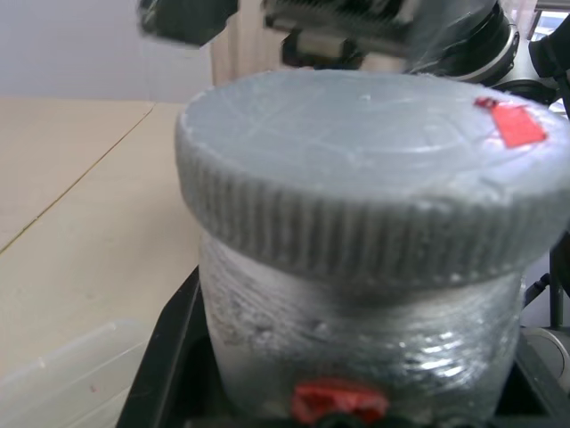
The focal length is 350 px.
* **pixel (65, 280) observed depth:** 10.7 in
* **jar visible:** 1
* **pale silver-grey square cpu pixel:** No pale silver-grey square cpu in view
